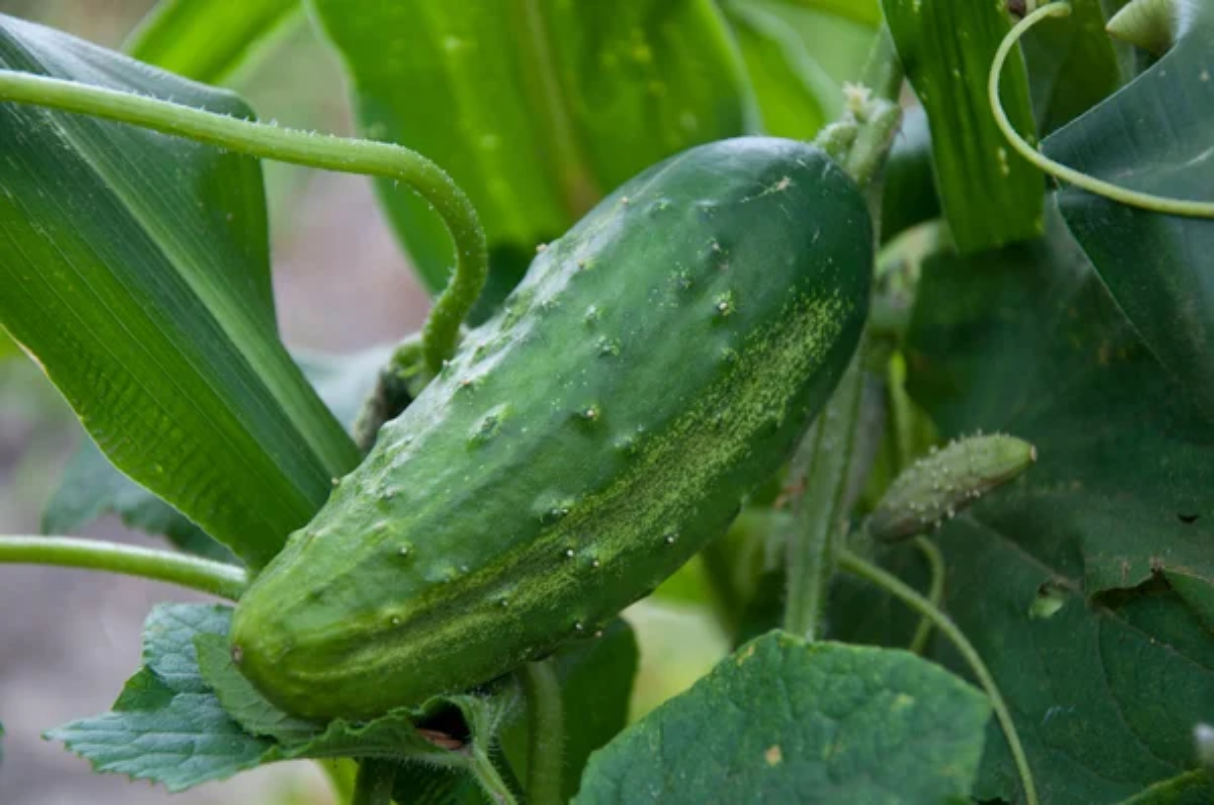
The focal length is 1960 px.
Edge to edge, how wide is the cucumber stem @ (822, 502)? Answer: 1.0 cm.
To grasp the large green cucumber @ (573, 435), what opening width is needed? Answer: 4.9 cm.
What distance is the cucumber stem @ (822, 502) from the camera at? Answer: 36.7 cm.
Guess the length of the large green cucumber @ (573, 435). Answer: 12.2 cm.
How much is the distance from the cucumber stem @ (822, 502) to the large green cucumber @ (573, 435)? Answer: 7.6 cm.
